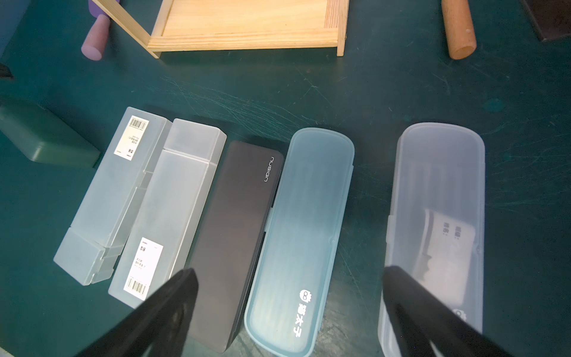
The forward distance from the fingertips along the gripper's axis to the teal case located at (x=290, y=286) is 70 mm.
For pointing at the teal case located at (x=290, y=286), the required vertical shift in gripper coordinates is down.
